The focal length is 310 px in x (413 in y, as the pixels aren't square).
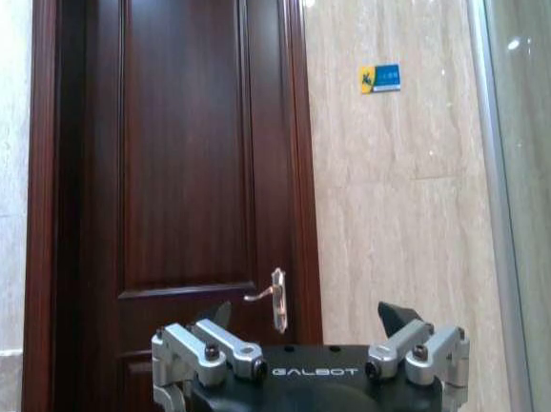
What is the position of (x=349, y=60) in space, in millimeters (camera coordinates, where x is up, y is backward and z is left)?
(336, -927, -228)

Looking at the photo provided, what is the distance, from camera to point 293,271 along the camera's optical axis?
90.0 cm

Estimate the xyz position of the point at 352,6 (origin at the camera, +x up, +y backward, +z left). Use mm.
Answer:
(471, -944, -241)

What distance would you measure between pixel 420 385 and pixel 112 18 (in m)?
1.281

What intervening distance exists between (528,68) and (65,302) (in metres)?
1.486

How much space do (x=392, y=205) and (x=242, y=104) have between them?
0.541 m

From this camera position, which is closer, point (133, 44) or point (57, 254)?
point (57, 254)

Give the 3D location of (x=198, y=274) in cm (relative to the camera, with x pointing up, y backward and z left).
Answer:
(-16.4, -97.9, 24.2)

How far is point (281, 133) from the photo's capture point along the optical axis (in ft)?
3.318

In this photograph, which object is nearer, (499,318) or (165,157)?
(499,318)

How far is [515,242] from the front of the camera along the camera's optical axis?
0.798 metres

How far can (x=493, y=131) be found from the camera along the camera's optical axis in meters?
0.841

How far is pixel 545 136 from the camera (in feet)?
2.801

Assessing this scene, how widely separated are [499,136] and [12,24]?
5.045ft

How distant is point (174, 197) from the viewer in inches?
39.87

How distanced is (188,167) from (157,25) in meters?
0.403

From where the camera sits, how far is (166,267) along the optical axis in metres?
0.988

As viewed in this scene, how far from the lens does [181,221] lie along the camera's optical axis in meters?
1.002

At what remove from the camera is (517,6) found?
2.886 ft
